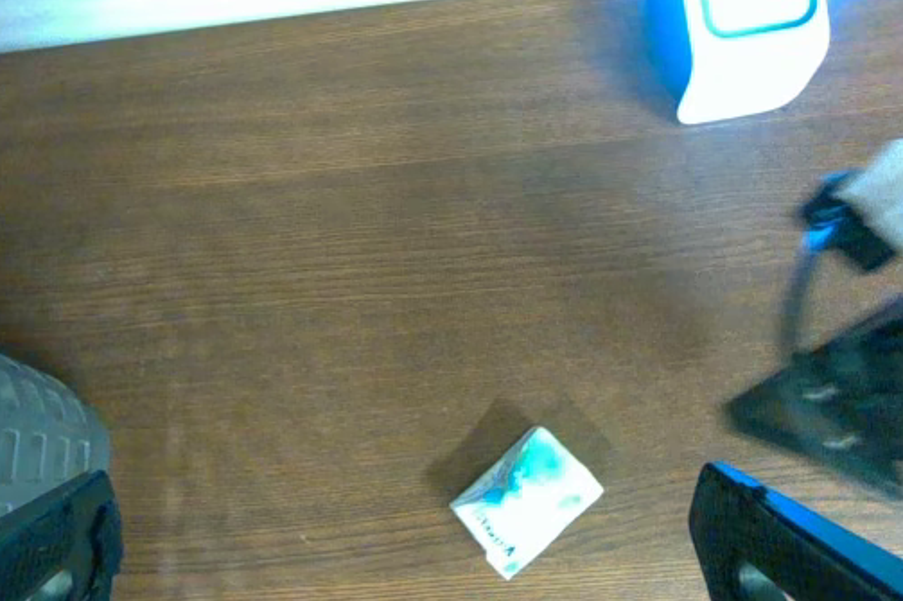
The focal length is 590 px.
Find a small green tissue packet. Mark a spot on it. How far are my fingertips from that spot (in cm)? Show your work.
Where the fingertips would meet: pixel (403, 500), depth ≈ 9.5 cm
Small green tissue packet: pixel (537, 488), depth ≈ 33.4 cm
Ahead = object depth - fingertip depth = 33.4 - 9.5 = 23.9 cm
Right of the fingertips ≈ 7.5 cm
Down from the fingertips ≈ 7.8 cm
Total distance = sqrt(ahead^2 + right^2 + down^2) = sqrt(23.9^2 + 7.5^2 + 7.8^2) = 26.2 cm
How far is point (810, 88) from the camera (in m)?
0.435
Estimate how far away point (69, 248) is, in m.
0.438
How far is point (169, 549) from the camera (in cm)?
37.0
